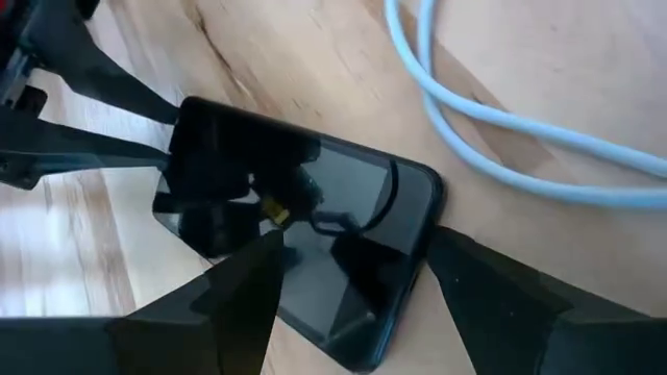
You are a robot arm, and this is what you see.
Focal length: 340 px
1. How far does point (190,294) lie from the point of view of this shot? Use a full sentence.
Point (190,294) appears at a camera distance of 6.3 centimeters.
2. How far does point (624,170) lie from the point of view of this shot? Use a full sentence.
Point (624,170) appears at a camera distance of 7.9 centimeters.
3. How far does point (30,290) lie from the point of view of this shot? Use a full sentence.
Point (30,290) appears at a camera distance of 29.2 centimeters.
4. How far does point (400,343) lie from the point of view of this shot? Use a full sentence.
Point (400,343) appears at a camera distance of 10.6 centimeters.
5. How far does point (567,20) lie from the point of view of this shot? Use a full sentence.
Point (567,20) appears at a camera distance of 8.8 centimeters.
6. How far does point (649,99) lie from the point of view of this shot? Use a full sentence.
Point (649,99) appears at a camera distance of 7.7 centimeters.
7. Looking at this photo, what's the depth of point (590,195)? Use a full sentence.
From the lens, point (590,195) is about 8.0 centimeters away.
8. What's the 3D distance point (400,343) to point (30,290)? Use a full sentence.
The actual distance between point (400,343) and point (30,290) is close to 34.2 centimeters.
